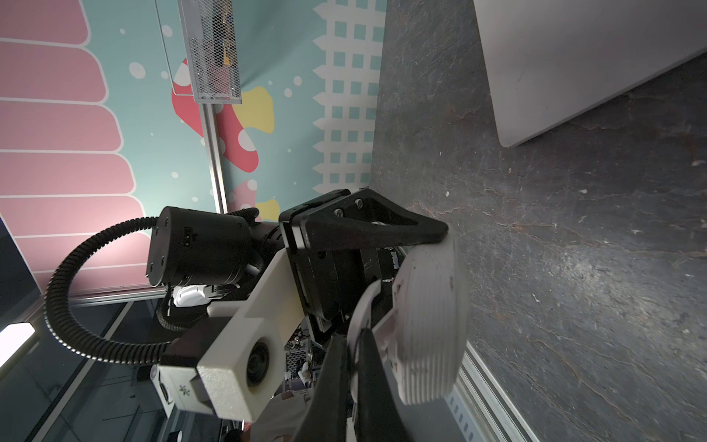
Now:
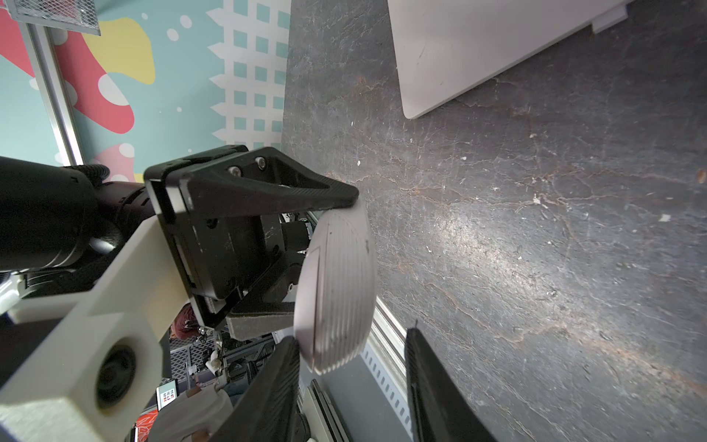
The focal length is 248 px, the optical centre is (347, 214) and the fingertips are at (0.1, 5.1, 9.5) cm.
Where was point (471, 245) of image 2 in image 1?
[599, 302]
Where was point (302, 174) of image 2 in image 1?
[393, 212]
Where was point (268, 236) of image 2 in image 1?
[366, 267]
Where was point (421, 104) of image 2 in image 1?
[521, 130]
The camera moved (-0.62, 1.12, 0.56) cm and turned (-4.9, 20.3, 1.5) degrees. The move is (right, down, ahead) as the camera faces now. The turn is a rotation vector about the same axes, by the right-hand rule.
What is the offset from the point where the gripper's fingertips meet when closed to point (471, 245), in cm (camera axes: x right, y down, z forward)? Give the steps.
Match in image 1: (599, 302)
Lens distortion: small, but non-square pixels can throw off triangulation
Depth ≈ 24.8 cm
Right of the camera ≈ 12.4 cm
Down from the camera ≈ 2.9 cm
Offset = (right, down, depth) - fingertips = (12.4, 2.9, 24.8) - (0.1, 5.1, 9.5) = (12.3, -2.2, 15.3) cm
Between the fingers? no
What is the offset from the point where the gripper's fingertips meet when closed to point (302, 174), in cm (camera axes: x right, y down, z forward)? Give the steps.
Match in image 1: (393, 212)
Lens distortion: small, but non-square pixels can throw off triangulation
Depth ≈ 13.9 cm
Right of the camera ≈ -2.6 cm
Down from the camera ≈ -2.1 cm
Offset = (right, down, depth) - fingertips = (-2.6, -2.1, 13.9) - (0.1, 5.1, 9.5) = (-2.7, -7.2, 4.4) cm
Between the fingers? no
